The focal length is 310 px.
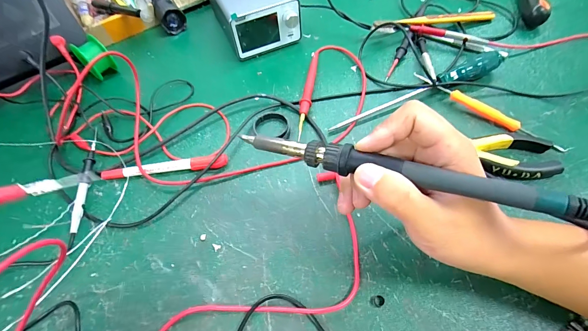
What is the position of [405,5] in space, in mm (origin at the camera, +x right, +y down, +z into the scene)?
(178, -253, 484)

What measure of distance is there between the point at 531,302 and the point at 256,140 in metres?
0.259

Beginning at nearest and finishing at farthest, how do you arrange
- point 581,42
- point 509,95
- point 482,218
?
point 482,218, point 509,95, point 581,42

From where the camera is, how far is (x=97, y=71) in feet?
1.358

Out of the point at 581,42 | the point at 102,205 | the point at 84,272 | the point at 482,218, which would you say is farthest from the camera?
the point at 581,42

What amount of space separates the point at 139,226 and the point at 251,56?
27.1 centimetres

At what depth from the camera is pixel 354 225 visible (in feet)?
0.961

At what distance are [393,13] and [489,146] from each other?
0.270 meters

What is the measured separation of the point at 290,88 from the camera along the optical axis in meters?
0.401

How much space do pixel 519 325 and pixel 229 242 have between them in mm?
251

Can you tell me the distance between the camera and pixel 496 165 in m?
0.305

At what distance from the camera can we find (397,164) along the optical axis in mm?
195

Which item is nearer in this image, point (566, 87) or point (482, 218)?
point (482, 218)

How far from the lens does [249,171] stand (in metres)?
0.337

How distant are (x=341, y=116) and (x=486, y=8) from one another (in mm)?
306

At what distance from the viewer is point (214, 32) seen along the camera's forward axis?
0.484m

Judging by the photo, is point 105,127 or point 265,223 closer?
point 265,223

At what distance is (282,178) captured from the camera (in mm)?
329

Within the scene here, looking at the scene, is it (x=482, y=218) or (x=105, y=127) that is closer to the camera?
(x=482, y=218)

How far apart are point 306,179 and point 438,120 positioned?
163 millimetres

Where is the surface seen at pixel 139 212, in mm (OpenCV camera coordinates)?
(-161, 49, 318)

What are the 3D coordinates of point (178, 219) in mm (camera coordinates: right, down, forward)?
(-118, 55, 310)

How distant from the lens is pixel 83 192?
32.3 centimetres
